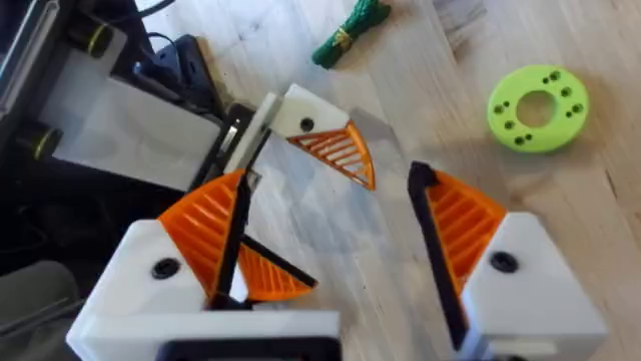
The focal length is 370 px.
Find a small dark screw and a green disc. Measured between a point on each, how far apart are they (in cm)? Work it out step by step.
Small dark screw: at (305, 121), depth ~ 28.2 cm
Green disc: at (551, 79), depth ~ 37.1 cm
Gap in the image plane ~ 25.0 cm
Depth gap = 37.1 - 28.2 = 8.9 cm
Distance = sqrt(gap in the image plane**2 + depth gap**2) = sqrt(25.0**2 + 8.9**2) = 26.5 cm
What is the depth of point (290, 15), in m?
0.465
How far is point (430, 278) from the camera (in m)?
0.428
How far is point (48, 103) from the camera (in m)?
0.192
